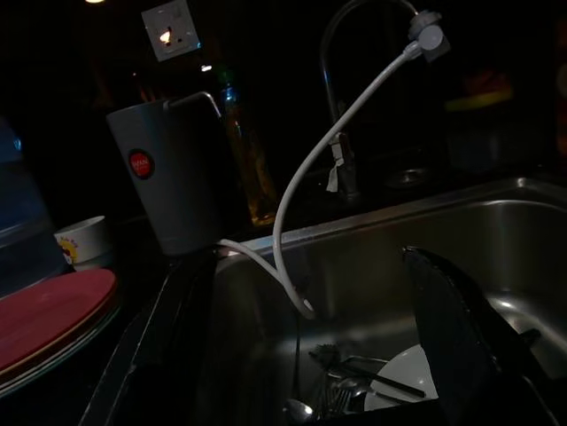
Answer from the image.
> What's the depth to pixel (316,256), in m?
Maybe 0.587 meters.
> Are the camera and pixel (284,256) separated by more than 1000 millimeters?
No
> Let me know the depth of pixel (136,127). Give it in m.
Somewhere near 0.535 meters.
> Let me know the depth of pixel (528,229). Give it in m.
The depth is 0.513 meters.
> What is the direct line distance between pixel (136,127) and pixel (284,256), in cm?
Just about 30.4 centimeters.
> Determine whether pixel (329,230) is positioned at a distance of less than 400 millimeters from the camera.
No
